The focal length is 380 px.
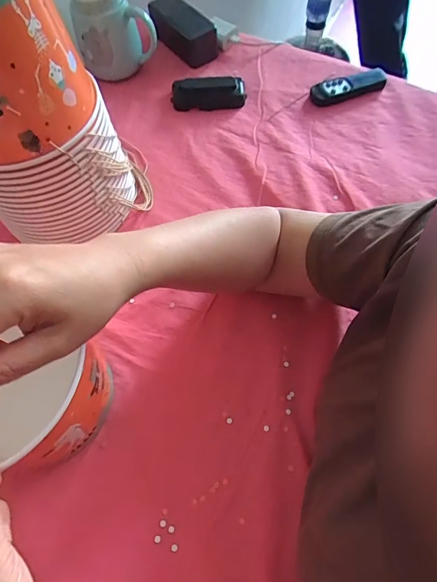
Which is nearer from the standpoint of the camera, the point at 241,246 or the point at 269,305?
the point at 241,246

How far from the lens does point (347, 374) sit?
1.056 feet

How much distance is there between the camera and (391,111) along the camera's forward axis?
56.5cm

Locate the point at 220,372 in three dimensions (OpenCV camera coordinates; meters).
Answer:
(0.002, 0.085, 0.396)

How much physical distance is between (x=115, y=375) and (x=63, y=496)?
117mm

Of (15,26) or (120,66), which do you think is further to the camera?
(120,66)

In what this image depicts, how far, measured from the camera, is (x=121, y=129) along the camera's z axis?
54.5cm

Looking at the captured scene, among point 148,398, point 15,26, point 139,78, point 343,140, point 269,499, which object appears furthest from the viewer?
point 139,78

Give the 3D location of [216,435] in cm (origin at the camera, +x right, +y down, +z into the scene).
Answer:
(-0.2, 14.0, 36.6)

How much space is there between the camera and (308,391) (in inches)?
14.85

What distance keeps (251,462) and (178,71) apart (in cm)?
58.7

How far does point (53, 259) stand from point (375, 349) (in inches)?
9.32

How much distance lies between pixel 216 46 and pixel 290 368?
1.726ft

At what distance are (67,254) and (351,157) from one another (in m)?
0.434

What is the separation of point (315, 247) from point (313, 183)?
0.602 ft

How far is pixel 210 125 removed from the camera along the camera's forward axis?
0.555m

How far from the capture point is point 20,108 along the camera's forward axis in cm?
30.5

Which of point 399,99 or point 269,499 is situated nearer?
point 269,499

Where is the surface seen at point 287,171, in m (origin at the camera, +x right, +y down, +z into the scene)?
(0.091, -0.157, 0.501)

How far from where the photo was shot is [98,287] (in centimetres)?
21.8

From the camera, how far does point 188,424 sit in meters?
0.371

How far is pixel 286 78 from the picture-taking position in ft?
1.942

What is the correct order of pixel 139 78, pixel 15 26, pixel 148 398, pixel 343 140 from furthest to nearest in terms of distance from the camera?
pixel 139 78 > pixel 343 140 > pixel 148 398 > pixel 15 26
